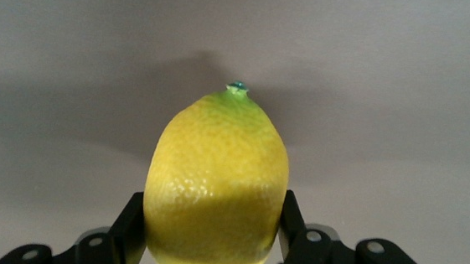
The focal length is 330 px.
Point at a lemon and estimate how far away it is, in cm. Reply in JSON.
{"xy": [217, 180], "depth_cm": 12.5}
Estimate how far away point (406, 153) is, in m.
0.198
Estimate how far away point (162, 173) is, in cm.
13.2
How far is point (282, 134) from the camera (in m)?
0.196
